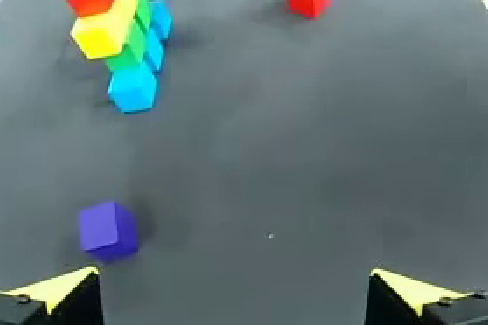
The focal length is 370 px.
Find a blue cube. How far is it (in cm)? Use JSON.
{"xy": [132, 89], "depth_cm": 29.3}
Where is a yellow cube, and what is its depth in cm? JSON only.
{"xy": [100, 35], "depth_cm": 25.2}
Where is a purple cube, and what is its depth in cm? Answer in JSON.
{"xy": [107, 229], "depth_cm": 22.9}
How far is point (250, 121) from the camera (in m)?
0.28
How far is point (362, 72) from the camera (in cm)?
28.7
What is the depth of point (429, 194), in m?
0.22
